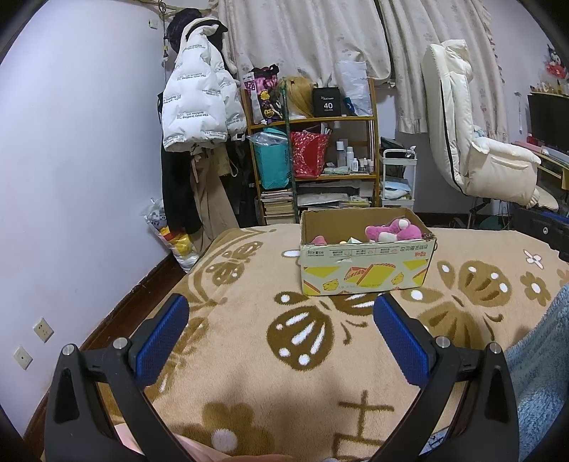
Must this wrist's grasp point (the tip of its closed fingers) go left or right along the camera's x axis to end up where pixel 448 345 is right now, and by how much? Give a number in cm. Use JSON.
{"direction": "right", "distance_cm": 6.5}

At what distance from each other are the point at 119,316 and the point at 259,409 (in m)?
1.102

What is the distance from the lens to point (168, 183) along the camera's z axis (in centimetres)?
101.4

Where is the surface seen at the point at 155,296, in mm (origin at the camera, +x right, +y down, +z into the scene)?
(-772, 399, 1145)

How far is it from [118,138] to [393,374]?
4.674 feet

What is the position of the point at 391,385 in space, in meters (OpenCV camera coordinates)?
(0.152, 0.212, 0.218)

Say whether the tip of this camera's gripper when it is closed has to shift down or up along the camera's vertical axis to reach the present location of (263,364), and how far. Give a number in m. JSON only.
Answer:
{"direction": "down", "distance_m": 0.162}

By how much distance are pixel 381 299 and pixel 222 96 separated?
3.533ft

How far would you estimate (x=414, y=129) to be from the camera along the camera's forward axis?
1.026 meters

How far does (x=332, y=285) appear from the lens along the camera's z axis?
37.9 centimetres

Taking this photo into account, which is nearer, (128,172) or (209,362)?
(209,362)

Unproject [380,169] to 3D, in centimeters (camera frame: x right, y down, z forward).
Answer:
(54.3, -34.2, 108.0)

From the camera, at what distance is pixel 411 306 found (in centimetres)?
33.1

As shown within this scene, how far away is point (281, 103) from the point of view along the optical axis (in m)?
1.061

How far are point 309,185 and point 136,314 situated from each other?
1.265 metres

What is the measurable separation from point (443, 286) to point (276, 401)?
38.1 centimetres

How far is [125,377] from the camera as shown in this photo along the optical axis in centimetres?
4.4

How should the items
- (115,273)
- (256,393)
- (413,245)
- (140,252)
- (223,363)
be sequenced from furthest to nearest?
(140,252)
(115,273)
(413,245)
(223,363)
(256,393)

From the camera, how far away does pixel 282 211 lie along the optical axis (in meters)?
1.261

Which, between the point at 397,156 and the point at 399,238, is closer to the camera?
the point at 399,238

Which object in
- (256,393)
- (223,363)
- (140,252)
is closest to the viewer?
(256,393)

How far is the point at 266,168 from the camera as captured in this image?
114.6 centimetres

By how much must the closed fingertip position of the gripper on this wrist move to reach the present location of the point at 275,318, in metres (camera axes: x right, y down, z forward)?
(-0.009, 0.116, 0.230)

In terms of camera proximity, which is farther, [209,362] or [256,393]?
[209,362]

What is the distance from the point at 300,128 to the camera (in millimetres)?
1103

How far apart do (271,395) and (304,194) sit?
1.144 metres

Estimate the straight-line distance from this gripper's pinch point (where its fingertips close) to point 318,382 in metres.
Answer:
0.215
